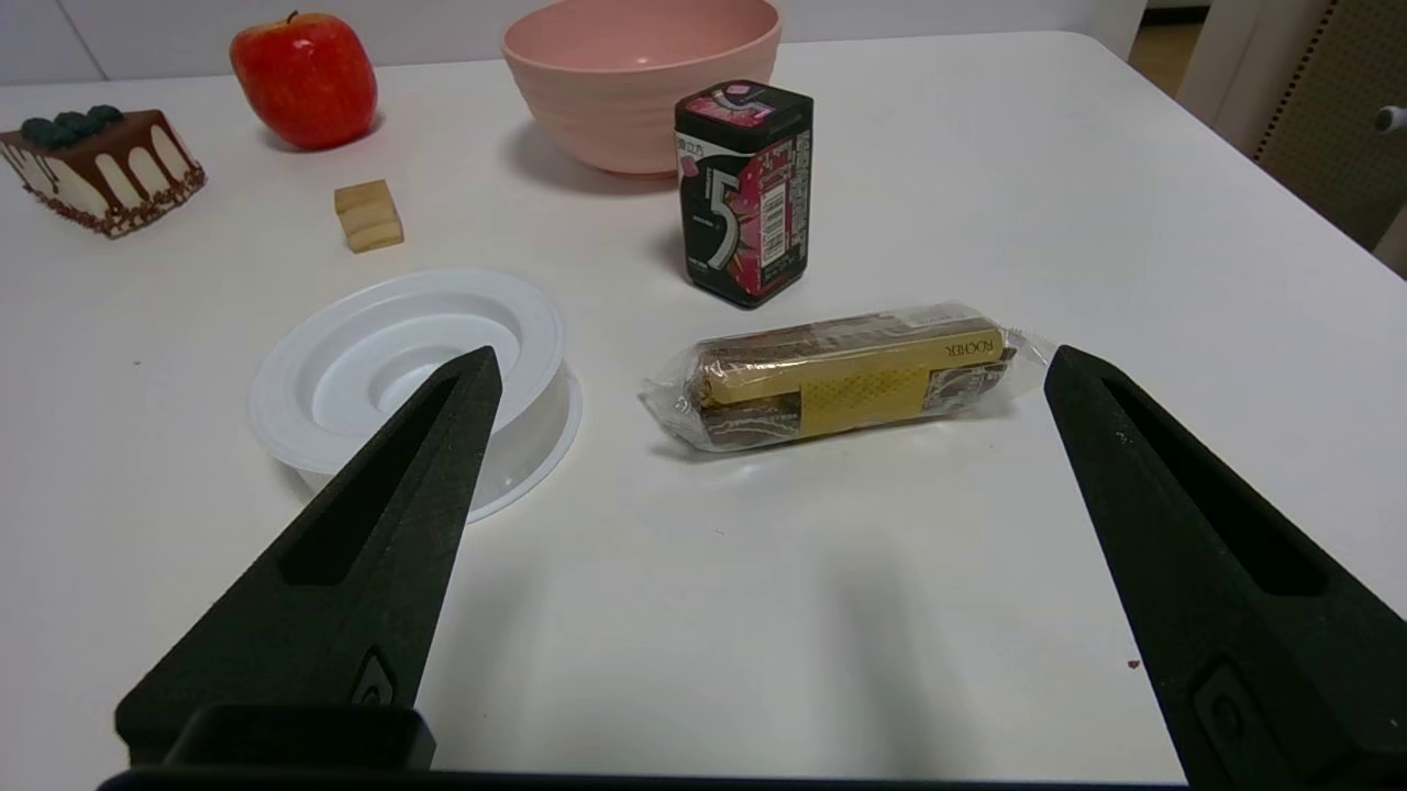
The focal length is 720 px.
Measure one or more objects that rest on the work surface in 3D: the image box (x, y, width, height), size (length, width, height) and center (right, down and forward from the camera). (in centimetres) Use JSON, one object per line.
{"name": "wrapped brown snack bar", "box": [643, 303, 407, 149], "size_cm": [14.7, 4.4, 3.6], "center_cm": [5.4, -0.6, 24.6]}

